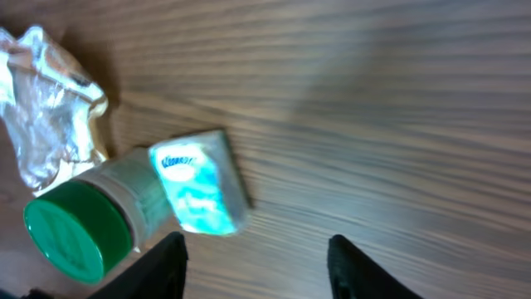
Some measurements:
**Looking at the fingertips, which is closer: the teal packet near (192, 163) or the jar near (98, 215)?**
The teal packet

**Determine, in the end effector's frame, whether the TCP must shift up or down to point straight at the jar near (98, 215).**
Down

